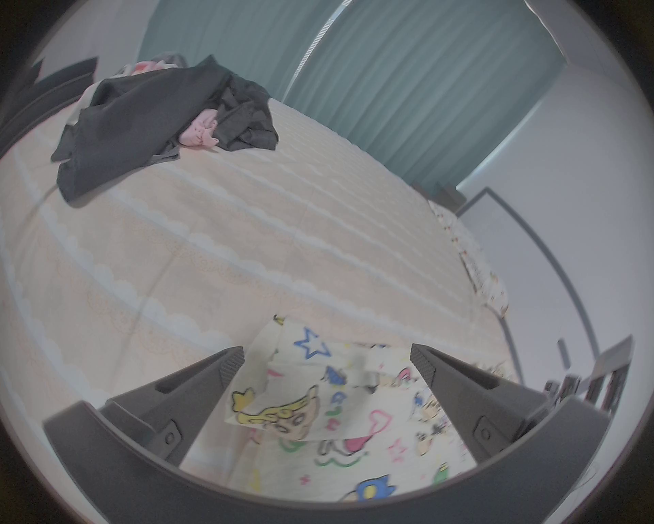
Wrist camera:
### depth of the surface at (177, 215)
14.6 cm

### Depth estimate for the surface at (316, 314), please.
17.1 cm

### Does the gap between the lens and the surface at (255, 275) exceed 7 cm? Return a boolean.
True

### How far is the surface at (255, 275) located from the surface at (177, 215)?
10.5 cm

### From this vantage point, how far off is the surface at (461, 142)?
108.2 cm

